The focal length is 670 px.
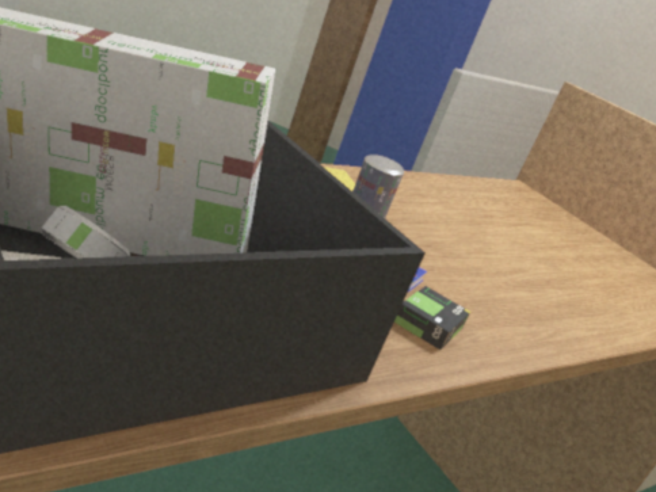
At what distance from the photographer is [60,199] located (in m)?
0.716

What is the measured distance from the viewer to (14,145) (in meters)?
0.690

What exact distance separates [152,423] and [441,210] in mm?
860

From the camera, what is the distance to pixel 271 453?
1770 mm

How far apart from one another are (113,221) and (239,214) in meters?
0.141

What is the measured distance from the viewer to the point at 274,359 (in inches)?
24.74

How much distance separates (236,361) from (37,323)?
0.624 feet

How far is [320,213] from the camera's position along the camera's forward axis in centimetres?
78.4

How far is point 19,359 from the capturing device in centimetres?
46.7

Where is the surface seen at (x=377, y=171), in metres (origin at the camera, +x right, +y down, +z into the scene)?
(0.076, -0.114, 1.027)

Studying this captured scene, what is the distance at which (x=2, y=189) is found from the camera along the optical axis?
716mm

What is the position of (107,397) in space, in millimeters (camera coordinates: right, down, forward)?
(-178, 122, 535)

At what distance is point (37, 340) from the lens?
1.532 ft

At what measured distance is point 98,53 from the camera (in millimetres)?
634

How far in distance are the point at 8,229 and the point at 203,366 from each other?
34.2 cm

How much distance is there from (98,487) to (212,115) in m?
1.156

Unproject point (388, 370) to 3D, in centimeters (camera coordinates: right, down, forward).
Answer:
(7.0, 14.5, 77.6)
